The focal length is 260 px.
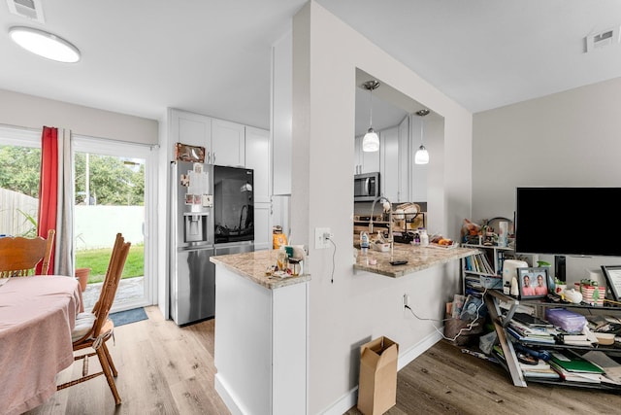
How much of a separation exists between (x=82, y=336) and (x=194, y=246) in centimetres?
139

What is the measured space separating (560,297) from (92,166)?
4925 mm

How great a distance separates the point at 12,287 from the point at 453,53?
11.7 ft

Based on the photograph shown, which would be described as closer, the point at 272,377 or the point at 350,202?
the point at 272,377

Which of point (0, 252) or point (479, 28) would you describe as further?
point (0, 252)

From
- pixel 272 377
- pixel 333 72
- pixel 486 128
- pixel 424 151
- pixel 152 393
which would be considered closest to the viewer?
pixel 272 377

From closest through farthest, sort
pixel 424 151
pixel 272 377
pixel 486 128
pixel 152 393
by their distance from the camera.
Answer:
pixel 272 377 → pixel 152 393 → pixel 424 151 → pixel 486 128

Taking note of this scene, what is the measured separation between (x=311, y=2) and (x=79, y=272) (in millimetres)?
3525

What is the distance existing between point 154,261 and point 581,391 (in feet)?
14.6

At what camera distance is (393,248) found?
2.25m

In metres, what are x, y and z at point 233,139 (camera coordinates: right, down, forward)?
(-1.04, -0.92, 3.50)

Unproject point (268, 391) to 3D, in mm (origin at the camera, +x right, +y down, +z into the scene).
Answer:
(-221, 961, 1354)

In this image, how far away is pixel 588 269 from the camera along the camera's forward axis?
94.7 inches

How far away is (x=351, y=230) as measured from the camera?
1698 millimetres

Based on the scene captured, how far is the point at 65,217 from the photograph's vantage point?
2799mm

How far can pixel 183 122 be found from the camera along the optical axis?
10.1ft

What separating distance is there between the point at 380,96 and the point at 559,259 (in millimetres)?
2149

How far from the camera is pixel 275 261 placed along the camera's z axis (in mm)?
1755

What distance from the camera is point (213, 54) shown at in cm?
196

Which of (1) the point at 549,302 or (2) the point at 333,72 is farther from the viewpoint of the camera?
(1) the point at 549,302

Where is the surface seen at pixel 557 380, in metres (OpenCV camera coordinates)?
(1.87, 1.31, 1.96)

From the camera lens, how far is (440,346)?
250cm

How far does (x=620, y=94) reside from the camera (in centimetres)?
227
